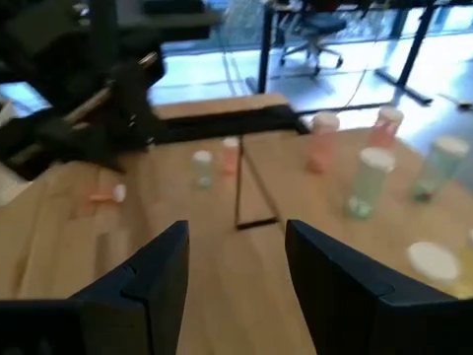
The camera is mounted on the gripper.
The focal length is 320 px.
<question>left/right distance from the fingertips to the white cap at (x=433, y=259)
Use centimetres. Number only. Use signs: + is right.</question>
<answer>11.5</answer>
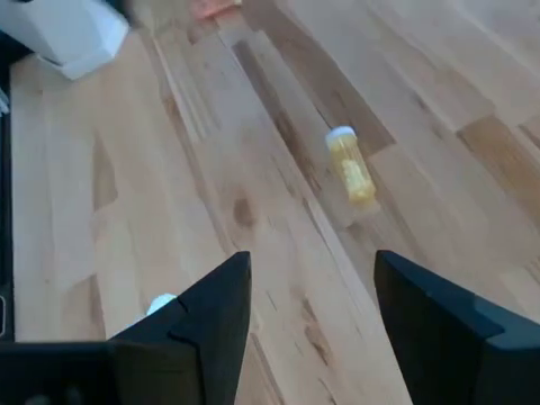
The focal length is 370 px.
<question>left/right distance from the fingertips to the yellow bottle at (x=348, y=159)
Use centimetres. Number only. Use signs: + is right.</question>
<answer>4.7</answer>
